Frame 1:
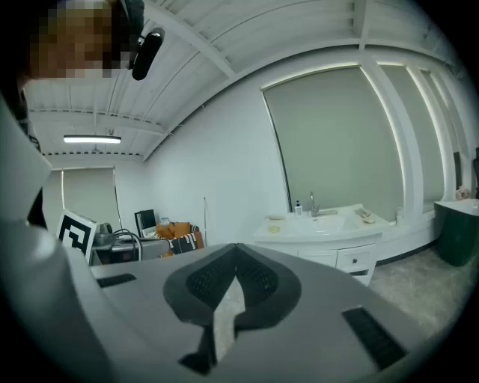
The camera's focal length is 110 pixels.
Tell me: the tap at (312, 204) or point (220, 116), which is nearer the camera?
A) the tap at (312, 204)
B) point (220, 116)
A
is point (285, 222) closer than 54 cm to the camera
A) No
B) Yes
A
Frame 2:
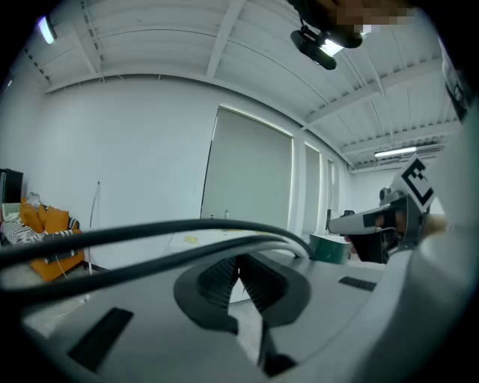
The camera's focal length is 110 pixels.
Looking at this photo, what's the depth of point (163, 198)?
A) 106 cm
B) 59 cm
A
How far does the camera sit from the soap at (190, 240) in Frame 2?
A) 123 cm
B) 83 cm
B
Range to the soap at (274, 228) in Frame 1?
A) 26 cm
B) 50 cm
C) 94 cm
C
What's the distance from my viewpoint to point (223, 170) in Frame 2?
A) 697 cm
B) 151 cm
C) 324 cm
B
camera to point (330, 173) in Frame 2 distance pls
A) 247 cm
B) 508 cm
A
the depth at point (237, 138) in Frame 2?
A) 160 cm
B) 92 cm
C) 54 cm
A
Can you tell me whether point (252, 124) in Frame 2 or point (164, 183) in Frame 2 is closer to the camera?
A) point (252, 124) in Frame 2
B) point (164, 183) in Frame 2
B
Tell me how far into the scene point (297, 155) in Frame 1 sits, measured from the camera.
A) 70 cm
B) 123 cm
B
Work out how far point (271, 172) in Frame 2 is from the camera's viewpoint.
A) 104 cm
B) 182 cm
B
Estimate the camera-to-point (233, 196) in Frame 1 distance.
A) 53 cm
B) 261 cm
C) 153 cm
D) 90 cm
C
